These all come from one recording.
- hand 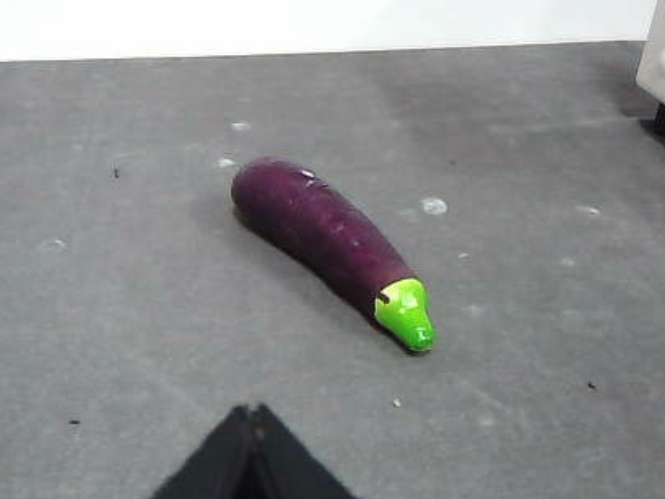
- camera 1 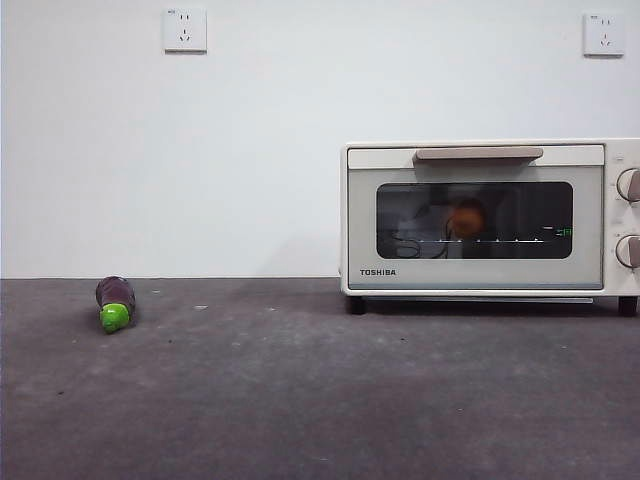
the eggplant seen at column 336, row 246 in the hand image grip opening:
40 millimeters
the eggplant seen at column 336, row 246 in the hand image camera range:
365 millimeters
